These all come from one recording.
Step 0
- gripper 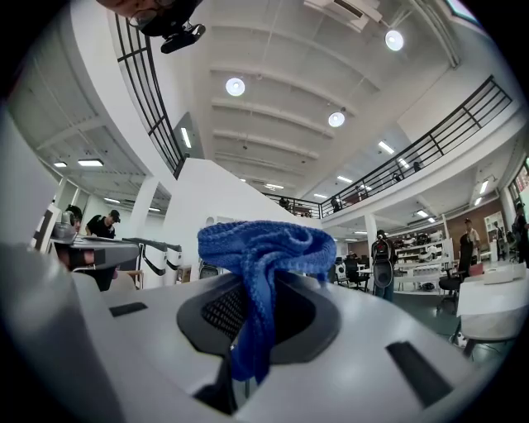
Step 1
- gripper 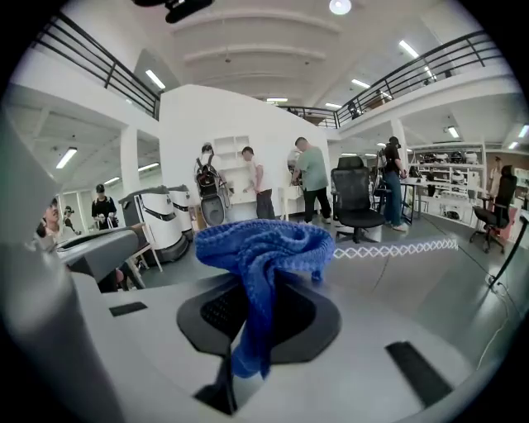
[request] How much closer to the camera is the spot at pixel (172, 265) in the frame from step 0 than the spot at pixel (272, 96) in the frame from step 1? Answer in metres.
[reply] 2.91 m
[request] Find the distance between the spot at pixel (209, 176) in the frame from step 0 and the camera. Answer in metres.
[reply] 3.26 m
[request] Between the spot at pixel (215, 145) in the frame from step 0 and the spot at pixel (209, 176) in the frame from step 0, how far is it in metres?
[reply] 3.12 m
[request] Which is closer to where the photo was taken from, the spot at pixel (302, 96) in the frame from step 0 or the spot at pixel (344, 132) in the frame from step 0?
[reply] the spot at pixel (302, 96) in the frame from step 0
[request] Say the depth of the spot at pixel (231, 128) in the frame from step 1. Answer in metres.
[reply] 2.22 m
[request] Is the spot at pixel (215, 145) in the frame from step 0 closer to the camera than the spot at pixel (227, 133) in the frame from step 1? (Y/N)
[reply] N
